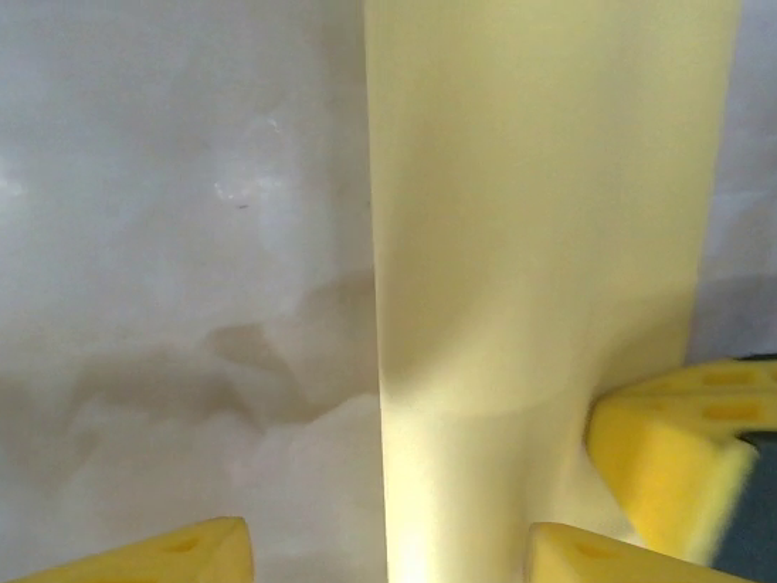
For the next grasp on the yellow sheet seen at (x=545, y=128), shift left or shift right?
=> That's right.
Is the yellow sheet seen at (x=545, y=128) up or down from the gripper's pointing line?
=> Move the gripper up.
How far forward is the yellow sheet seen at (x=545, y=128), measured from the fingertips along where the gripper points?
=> 41 mm.
